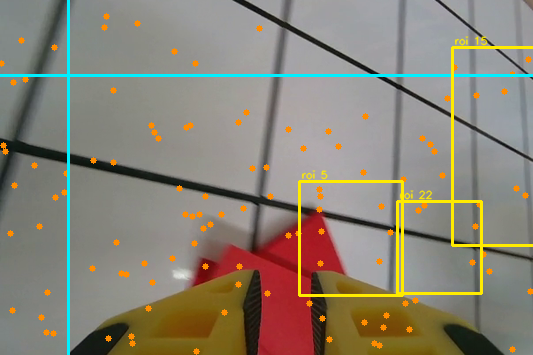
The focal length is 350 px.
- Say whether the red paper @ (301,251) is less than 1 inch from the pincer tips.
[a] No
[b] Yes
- [a]
